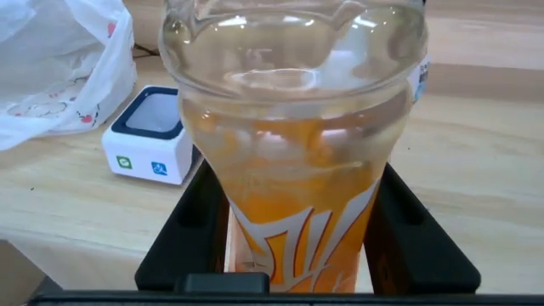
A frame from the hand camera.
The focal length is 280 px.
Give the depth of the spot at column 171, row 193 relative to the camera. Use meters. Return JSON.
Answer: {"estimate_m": 0.329}
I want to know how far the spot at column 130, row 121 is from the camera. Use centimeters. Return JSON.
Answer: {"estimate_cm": 33.7}
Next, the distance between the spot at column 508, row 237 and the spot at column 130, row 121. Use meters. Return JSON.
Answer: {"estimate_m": 0.446}
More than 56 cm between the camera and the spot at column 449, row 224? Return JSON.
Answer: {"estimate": false}
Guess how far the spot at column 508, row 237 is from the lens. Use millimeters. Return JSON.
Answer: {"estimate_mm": 292}
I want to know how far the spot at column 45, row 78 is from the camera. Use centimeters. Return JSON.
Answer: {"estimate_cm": 55.2}
